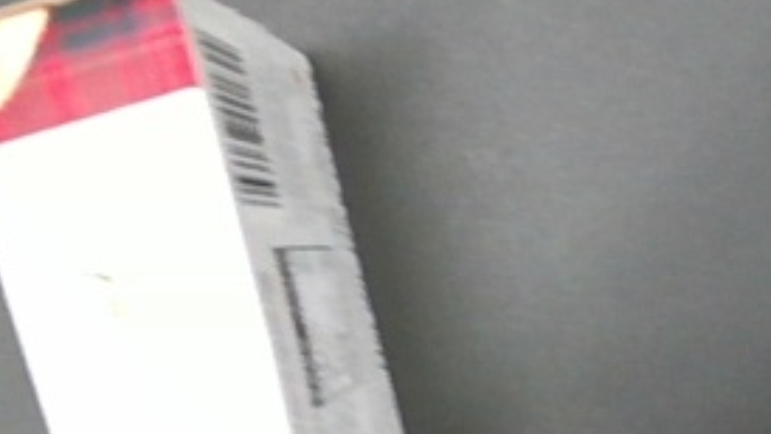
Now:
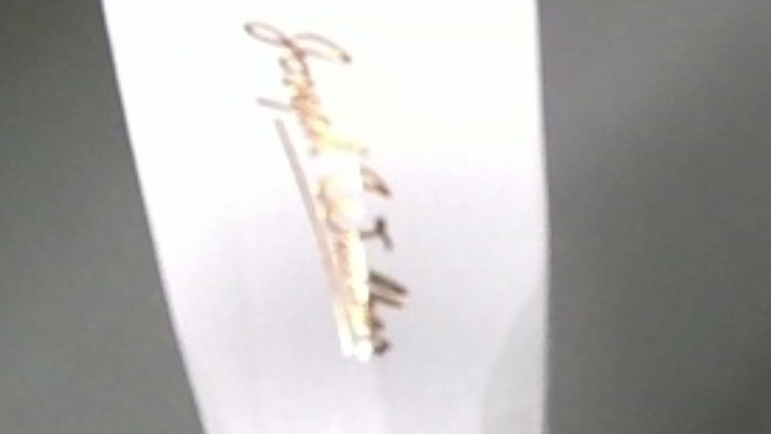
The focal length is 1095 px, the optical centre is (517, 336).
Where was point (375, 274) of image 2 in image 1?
moved
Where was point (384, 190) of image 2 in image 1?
moved
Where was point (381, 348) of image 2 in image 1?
moved
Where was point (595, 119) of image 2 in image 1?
[456, 16]
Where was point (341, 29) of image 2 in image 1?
moved
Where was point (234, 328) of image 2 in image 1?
moved
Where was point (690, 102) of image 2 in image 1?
out of view
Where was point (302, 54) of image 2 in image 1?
moved
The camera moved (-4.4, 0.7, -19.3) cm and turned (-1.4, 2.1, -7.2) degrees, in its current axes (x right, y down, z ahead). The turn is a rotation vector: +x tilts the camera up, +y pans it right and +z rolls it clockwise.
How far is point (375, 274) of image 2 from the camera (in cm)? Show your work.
Same point in image 1: it moved, so can't triangulate
Depth by eye ~ 9.2 cm
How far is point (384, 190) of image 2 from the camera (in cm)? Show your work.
Same point in image 1: it moved, so can't triangulate
Depth by eye ~ 9.1 cm
